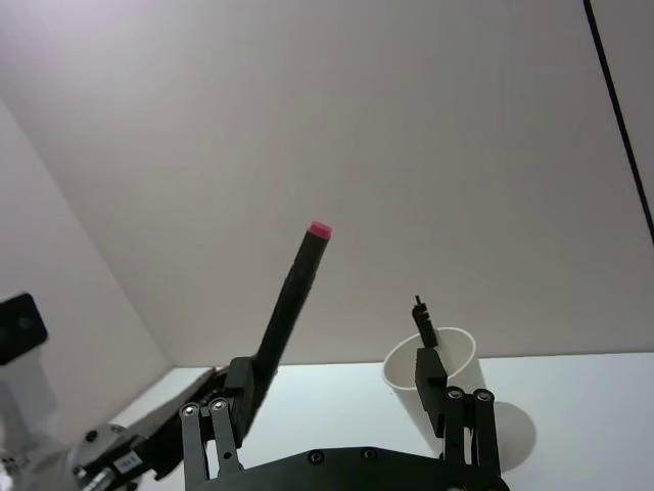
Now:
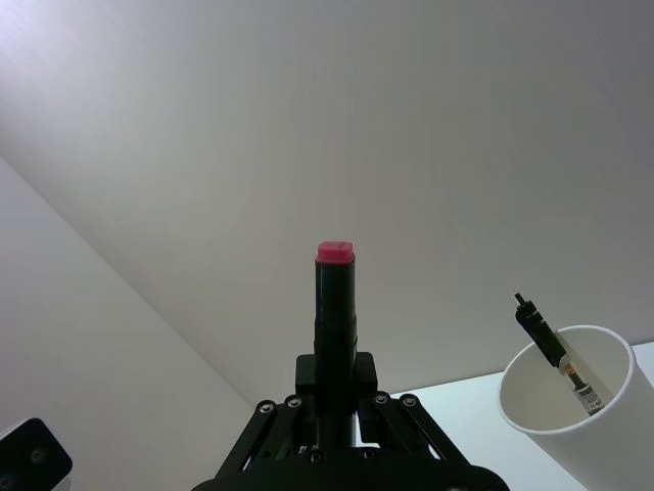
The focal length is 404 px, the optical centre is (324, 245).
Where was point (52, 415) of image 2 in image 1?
out of view
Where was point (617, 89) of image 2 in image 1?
[519, 171]
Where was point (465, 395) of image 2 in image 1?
[359, 374]
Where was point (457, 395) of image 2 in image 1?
[353, 373]
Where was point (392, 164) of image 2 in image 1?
[353, 174]
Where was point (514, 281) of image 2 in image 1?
[419, 291]
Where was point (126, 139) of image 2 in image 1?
[121, 77]
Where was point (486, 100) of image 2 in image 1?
[434, 149]
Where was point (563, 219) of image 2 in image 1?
[464, 252]
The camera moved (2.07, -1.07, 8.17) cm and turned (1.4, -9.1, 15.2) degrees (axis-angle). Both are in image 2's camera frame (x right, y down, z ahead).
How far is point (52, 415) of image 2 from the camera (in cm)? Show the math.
In image 1: out of view, so can't triangulate
Depth by eye ~ 65.8 cm
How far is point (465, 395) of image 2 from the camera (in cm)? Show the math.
In image 1: (359, 374)
Lens distortion: small
Corrected for the turn = (359, 374) rotated by (-1.4, 9.1, -15.2) degrees = (461, 366)
Disparity in y = 366 - 395 = -29 px
Pixels from centre = 366 - 245 = 121 px
Depth = (focal length * move down - pixels from centre * move ahead) / disparity = (404 * (-1.07) - 121 * 8.17) / (-29) = (-432.28 - 988.57) / (-29) = -1420.85 / (-29) = 49.0 cm
